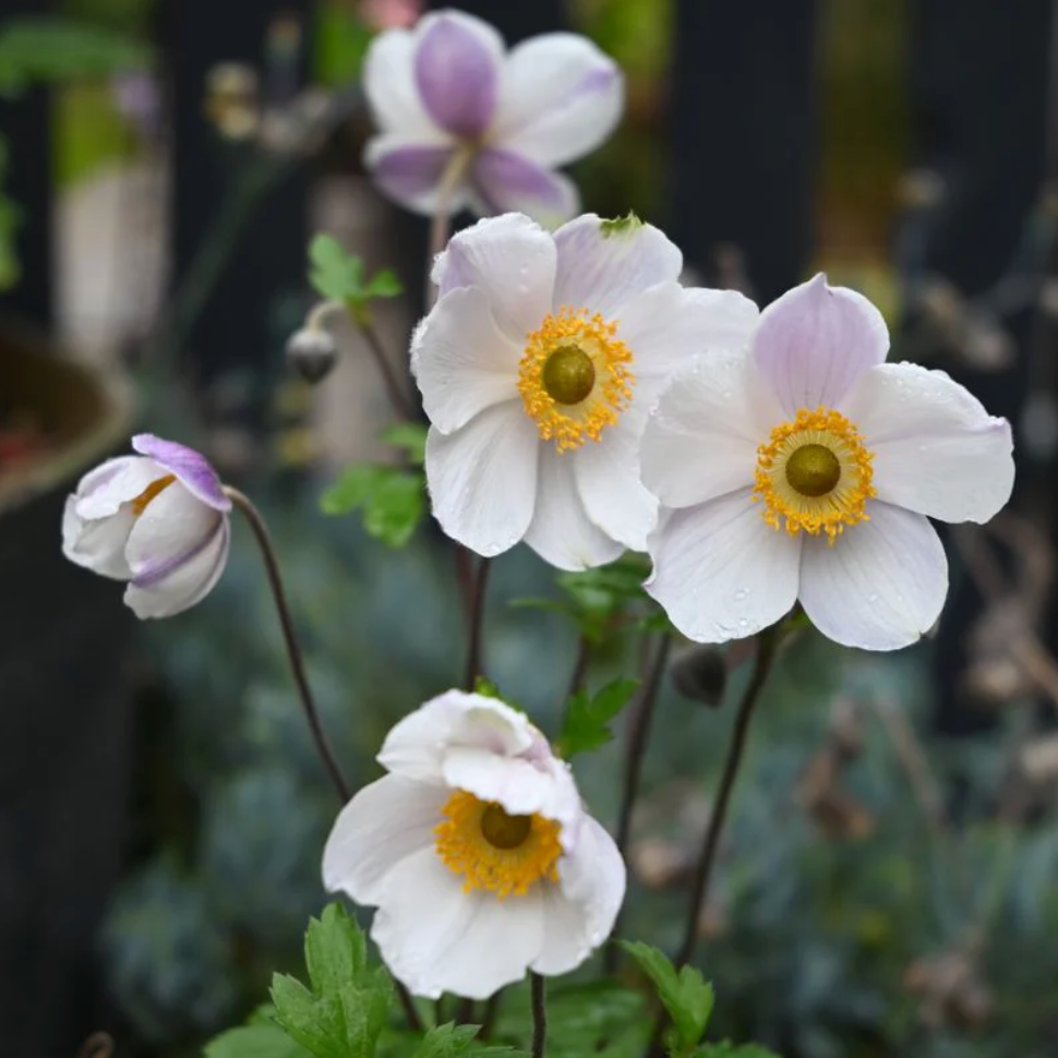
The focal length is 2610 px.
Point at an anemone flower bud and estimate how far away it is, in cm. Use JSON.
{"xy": [152, 525], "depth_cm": 47.0}
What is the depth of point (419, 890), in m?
0.459
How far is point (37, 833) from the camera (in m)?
0.782
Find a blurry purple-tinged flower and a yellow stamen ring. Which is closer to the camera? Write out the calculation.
Blurry purple-tinged flower: at (484, 117), depth ~ 59.9 cm
Yellow stamen ring: at (575, 377), depth ~ 47.9 cm
Depths: 47.9 < 59.9
Closer: yellow stamen ring
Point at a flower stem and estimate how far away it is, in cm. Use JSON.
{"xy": [302, 682], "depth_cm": 50.8}
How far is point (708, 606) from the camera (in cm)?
46.2
